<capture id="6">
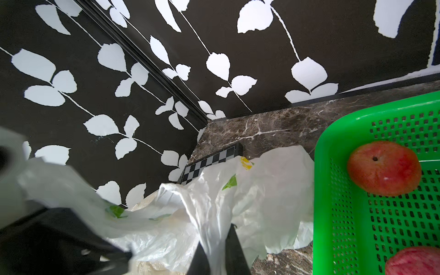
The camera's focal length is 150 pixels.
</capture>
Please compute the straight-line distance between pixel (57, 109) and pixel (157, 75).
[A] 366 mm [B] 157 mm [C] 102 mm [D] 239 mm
[A] 366 mm
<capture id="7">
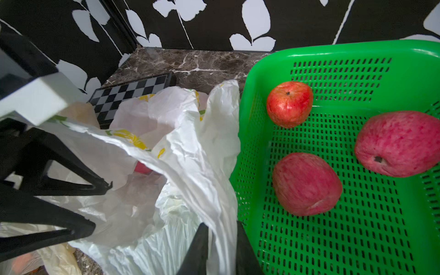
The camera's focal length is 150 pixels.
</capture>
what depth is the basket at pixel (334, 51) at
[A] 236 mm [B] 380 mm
[A] 236 mm
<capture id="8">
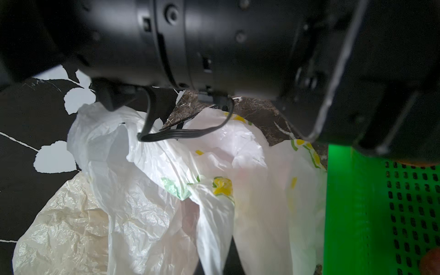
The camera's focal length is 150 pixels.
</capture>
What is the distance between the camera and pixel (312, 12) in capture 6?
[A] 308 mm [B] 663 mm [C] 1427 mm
[A] 308 mm
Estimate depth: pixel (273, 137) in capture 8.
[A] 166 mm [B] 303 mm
[B] 303 mm
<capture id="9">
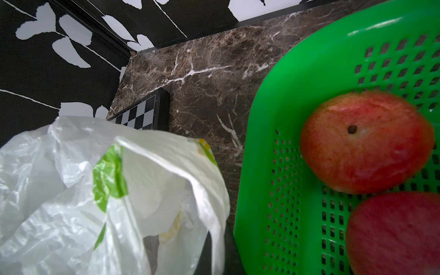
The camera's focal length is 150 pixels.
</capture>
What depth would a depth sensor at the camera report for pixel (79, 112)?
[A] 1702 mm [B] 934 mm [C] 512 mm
[C] 512 mm
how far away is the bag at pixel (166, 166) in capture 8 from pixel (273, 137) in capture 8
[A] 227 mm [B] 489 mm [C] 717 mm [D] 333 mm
[A] 227 mm
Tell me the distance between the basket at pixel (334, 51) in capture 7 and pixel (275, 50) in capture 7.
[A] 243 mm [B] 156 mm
[A] 243 mm
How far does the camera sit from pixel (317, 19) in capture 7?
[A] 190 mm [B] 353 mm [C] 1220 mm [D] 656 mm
[B] 353 mm
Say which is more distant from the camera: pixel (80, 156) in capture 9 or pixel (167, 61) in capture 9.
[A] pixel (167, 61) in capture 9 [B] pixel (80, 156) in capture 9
[A] pixel (167, 61) in capture 9
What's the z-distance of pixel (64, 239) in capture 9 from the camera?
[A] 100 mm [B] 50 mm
[A] 100 mm
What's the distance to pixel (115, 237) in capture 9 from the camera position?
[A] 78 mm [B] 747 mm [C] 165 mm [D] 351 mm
[A] 78 mm
